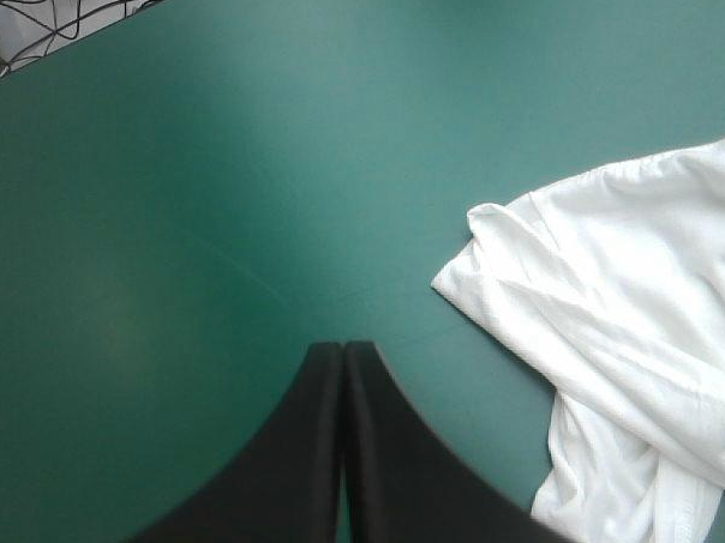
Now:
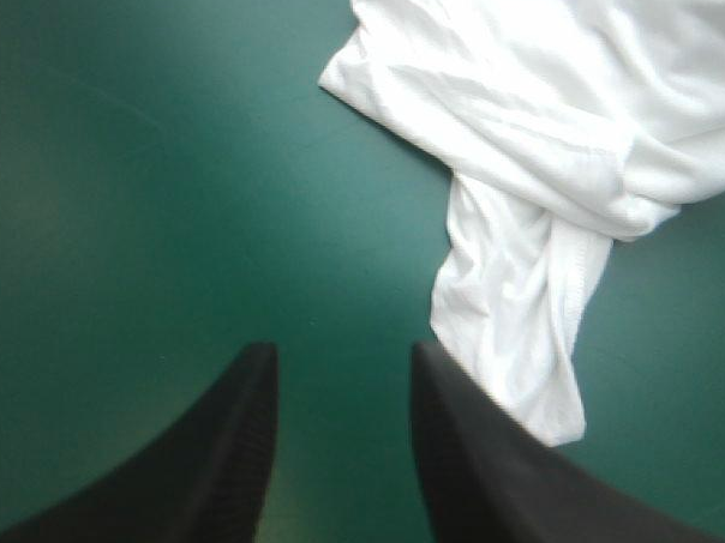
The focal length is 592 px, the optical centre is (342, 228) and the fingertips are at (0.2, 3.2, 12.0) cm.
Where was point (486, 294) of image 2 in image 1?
[587, 526]
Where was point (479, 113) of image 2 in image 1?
[586, 339]
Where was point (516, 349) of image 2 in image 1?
out of view
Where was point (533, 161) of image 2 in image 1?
[640, 396]
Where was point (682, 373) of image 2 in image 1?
out of view
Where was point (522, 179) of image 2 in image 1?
[629, 411]
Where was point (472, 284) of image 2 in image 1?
[573, 513]
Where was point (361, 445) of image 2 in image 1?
out of view
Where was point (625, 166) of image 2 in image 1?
out of view
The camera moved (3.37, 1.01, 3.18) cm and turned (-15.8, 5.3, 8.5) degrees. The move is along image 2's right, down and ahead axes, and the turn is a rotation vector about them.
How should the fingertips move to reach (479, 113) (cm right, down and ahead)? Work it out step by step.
Match in image 1: (586, 339)
Lens distortion: small
Without the rotation = (586, 339) rotated by (15.8, -5.3, -8.5) degrees = (524, 142)
Shift in x = 524 - 479 = 45 px
Pixels from centre = 524 - 342 = 182 px
Depth = (focal length * move right - pixels from centre * move ahead) / shift = (592 * 3.37 - 182 * 3.18) / 45 = (1995.04 - 578.76) / 45 = 1416.28 / 45 = 31.5 cm
Right of the camera = (x - centre x) * depth / focal length = (479 - 342) * 31.5 / 592 = 7.3 cm
Down from the camera = (y - centre y) * depth / focal length = (113 - 228) * 31.5 / 592 = -6.1 cm
From the fingertips = (right, down, depth) - fingertips = (7.3, -6.1, 31.5) - (0.2, 3.2, 12.0) = (7.1, -9.3, 19.5) cm
Is that point where the fingertips would close? no
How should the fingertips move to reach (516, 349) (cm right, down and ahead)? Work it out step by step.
Match in image 1: out of view, so can't triangulate
Depth: about 31.0 cm
Right of the camera = (x - centre x) * depth / focal length = (516 - 342) * 31.0 / 592 = 9.1 cm
Down from the camera = (y - centre y) * depth / focal length = (349 - 228) * 31.0 / 592 = 6.3 cm
From the fingertips = (right, down, depth) - fingertips = (9.1, 6.3, 31.0) - (0.2, 3.2, 12.0) = (8.9, 3.1, 19.0) cm
Is that point where the fingertips would close? no
